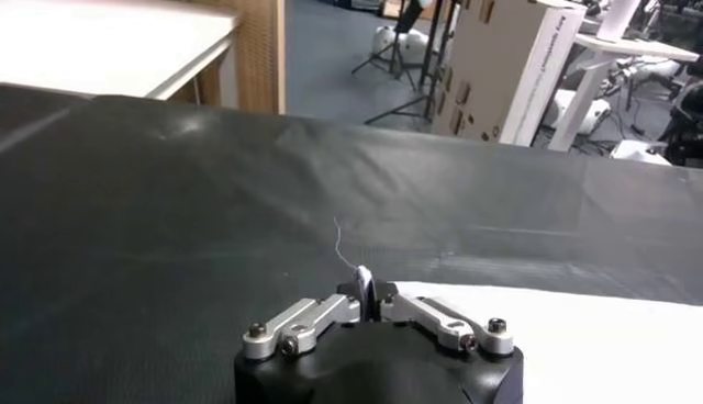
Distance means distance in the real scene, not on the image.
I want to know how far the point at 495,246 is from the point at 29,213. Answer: 33.3 cm.
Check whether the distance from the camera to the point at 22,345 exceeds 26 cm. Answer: No.
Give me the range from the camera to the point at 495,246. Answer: 27.6 cm.
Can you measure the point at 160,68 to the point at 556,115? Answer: 262.2 cm.
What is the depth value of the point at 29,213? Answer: 24.3 cm.
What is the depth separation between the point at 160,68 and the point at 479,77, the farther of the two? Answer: 82.0 cm.
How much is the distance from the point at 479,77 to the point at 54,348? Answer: 142.4 cm.
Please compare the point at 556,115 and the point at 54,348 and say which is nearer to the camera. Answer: The point at 54,348.
